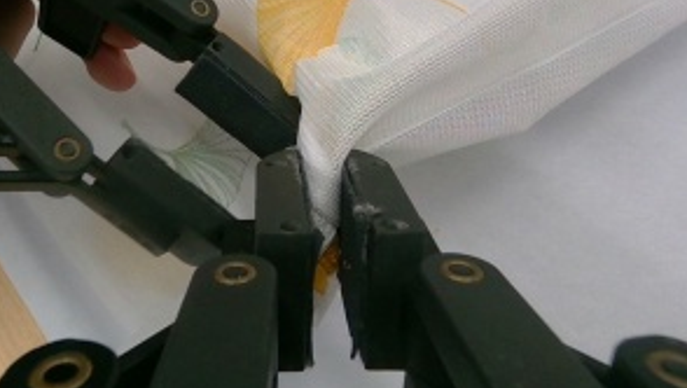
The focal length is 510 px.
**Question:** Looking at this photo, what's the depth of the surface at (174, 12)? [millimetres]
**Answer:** Around 121 mm

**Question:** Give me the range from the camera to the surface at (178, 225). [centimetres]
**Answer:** Around 10.9 cm

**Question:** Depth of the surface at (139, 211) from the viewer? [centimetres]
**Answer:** Around 10.8 cm

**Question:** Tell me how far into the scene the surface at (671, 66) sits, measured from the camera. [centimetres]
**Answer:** Around 16.5 cm

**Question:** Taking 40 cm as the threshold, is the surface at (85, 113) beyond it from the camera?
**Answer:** No

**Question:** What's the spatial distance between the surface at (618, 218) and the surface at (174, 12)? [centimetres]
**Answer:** Around 13.3 cm

